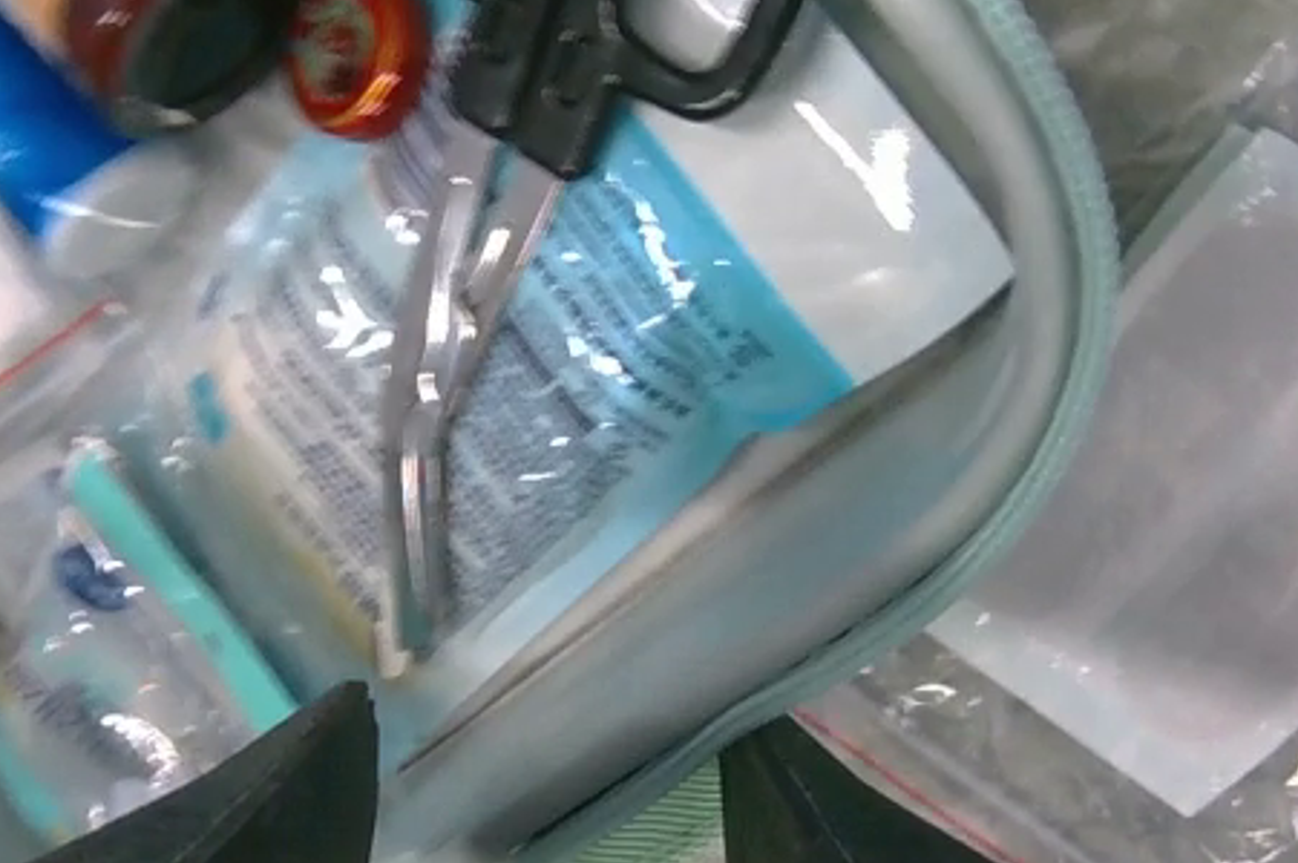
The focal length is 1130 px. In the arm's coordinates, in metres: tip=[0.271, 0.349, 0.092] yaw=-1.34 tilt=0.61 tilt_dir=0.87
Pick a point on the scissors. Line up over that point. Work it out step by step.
Scissors: at (548, 58)
Going straight down, the gripper lands at: (666, 576)
Offset right in the picture ~ -0.015 m
Offset up in the picture ~ 0.080 m
Picture right, in the arm's axes = (cos(yaw), sin(yaw)) = (cos(-1.34), sin(-1.34)) = (0.229, -0.973)
Picture up, in the arm's axes = (-sin(yaw), cos(yaw)) = (0.973, 0.229)
Move = offset right * picture right + offset up * picture up = -0.015 * (0.229, -0.973) + 0.080 * (0.973, 0.229) = (0.074, 0.033) m
Target = tip + move = (0.271, 0.349) + (0.074, 0.033) = (0.345, 0.382) m
Distance to move = sqrt(0.074**2 + 0.033**2) = 0.081 m
Lined up to begin with (within 0.02 m)? 0.081 >= 0.02, so no
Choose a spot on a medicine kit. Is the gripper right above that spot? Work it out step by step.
Medicine kit: at (559, 343)
Going straight down, the gripper lands at: (666, 576)
Offset right in the picture ~ -0.014 m
Offset up in the picture ~ 0.039 m
Picture right, in the arm's axes = (cos(yaw), sin(yaw)) = (cos(-1.34), sin(-1.34)) = (0.229, -0.973)
Picture up, in the arm's axes = (-sin(yaw), cos(yaw)) = (0.973, 0.229)
Move = offset right * picture right + offset up * picture up = -0.014 * (0.229, -0.973) + 0.039 * (0.973, 0.229) = (0.035, 0.023) m
Target = tip + move = (0.271, 0.349) + (0.035, 0.023) = (0.306, 0.372) m
Distance to move = sqrt(0.035**2 + 0.023**2) = 0.042 m
Lined up (within 0.02 m)? 0.042 >= 0.02, so no
